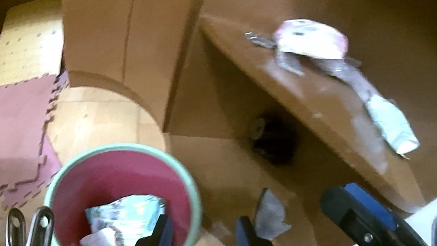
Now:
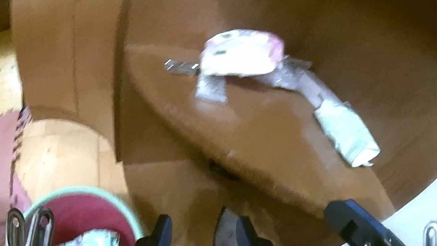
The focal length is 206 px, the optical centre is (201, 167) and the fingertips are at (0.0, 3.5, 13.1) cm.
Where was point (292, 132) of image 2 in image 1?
[346, 119]
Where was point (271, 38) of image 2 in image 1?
[337, 32]
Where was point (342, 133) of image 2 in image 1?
[389, 124]
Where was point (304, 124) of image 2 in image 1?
[355, 114]
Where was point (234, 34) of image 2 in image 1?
[307, 22]
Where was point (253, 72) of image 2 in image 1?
[324, 57]
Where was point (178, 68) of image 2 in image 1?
[258, 40]
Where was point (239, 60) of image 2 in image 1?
[314, 43]
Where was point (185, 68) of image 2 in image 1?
[264, 42]
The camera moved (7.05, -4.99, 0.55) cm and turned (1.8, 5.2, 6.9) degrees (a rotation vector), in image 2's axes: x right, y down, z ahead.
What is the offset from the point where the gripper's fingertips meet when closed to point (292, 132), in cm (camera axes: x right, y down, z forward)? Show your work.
Same point in image 1: (346, 119)
Lens distortion: too large to triangulate
Estimated depth ≈ 25.4 cm
Right of the camera ≈ 12.3 cm
Down from the camera ≈ -4.6 cm
Offset = (right, down, depth) - fingertips = (12.3, -4.6, 25.4) - (0.0, 3.5, 13.1) = (12.3, -8.1, 12.3) cm
Between the fingers? no
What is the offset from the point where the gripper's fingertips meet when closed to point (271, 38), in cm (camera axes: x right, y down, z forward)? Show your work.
Same point in image 1: (337, 32)
Lens distortion: too large to triangulate
Estimated depth ≈ 24.1 cm
Right of the camera ≈ 10.1 cm
Down from the camera ≈ -18.6 cm
Offset = (right, down, depth) - fingertips = (10.1, -18.6, 24.1) - (0.0, 3.5, 13.1) = (10.1, -22.1, 11.0) cm
Between the fingers? no
